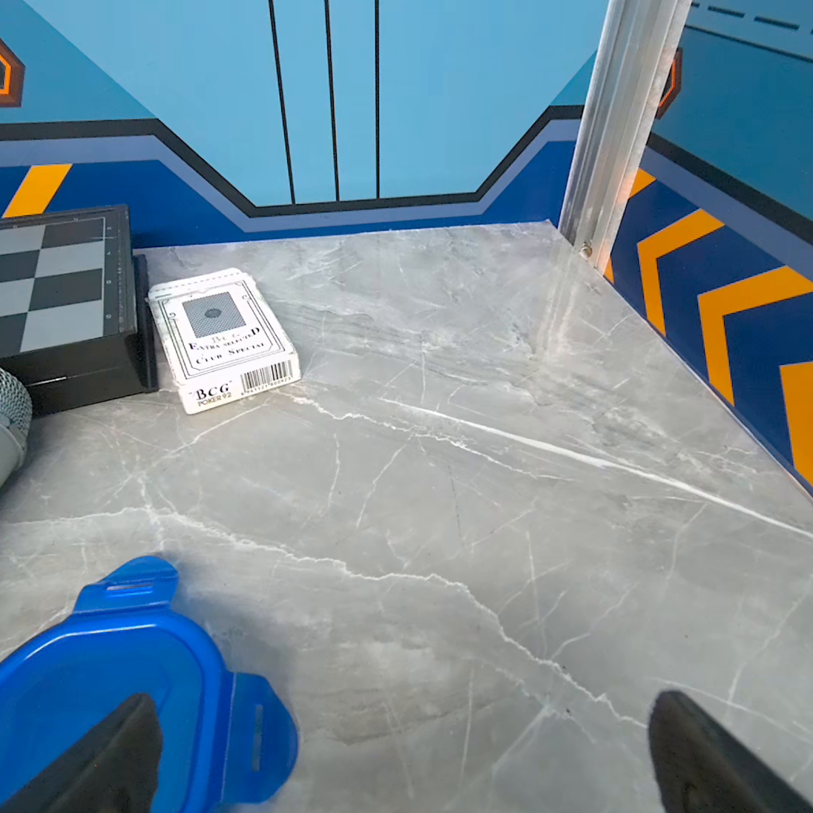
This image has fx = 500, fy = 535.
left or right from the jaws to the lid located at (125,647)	left
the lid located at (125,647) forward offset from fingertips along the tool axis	5.7 centimeters
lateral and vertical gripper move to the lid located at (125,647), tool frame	left 9.5 centimeters / down 4.7 centimeters
